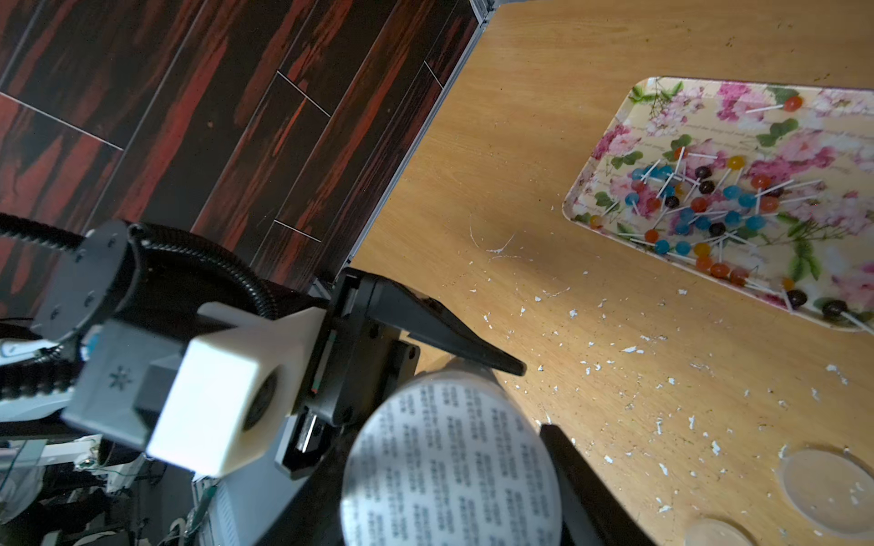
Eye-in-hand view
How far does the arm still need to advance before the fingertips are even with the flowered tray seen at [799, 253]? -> 20.9 centimetres forward.
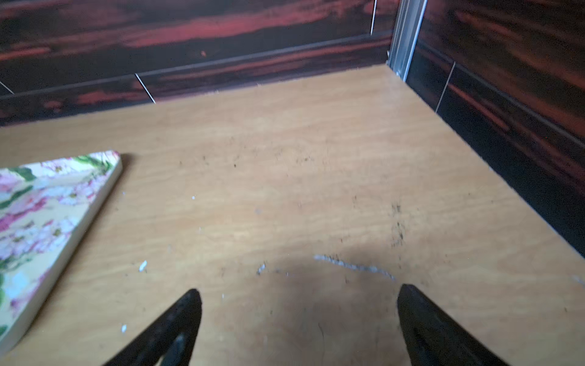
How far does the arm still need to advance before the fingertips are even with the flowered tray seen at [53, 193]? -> 15.0 centimetres forward.
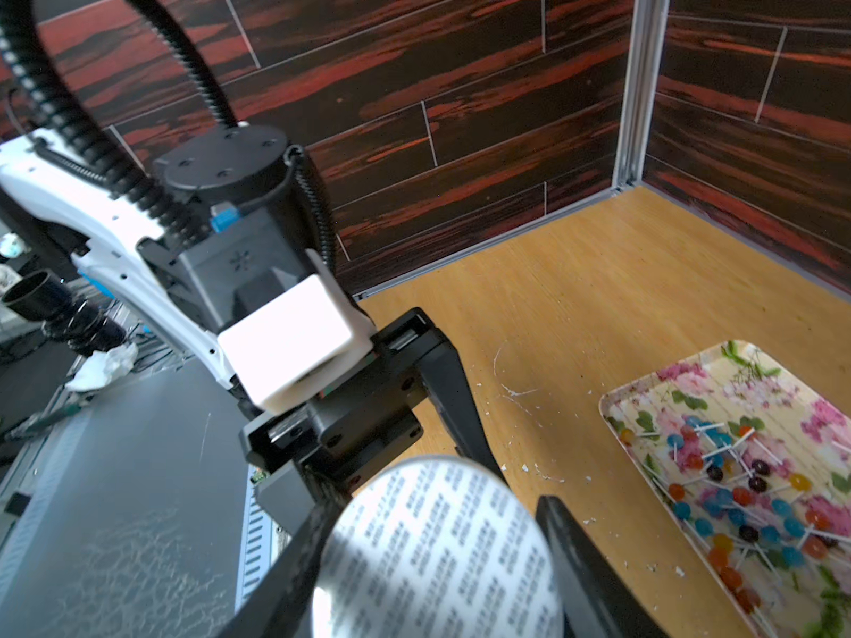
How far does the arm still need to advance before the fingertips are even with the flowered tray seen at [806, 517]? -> 15.9 centimetres forward.
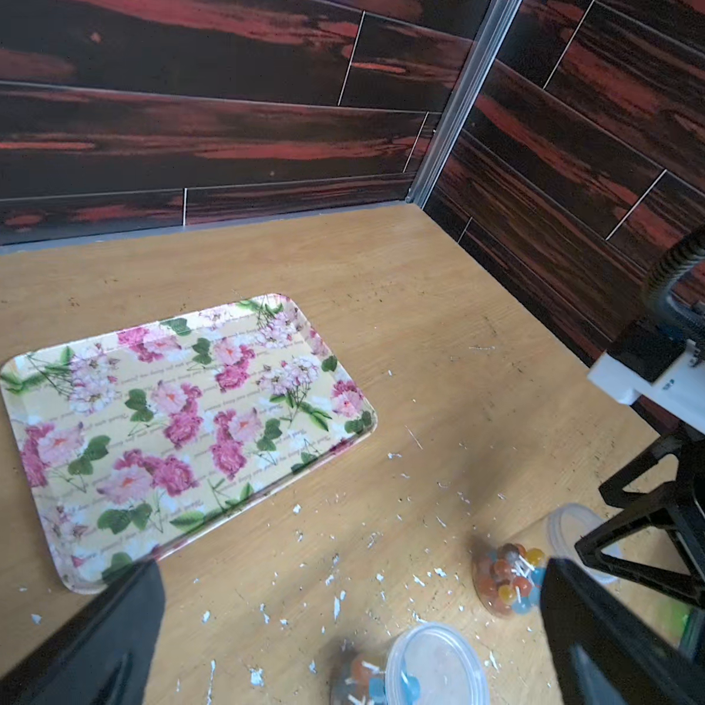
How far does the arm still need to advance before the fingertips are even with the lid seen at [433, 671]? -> 5.8 centimetres forward.
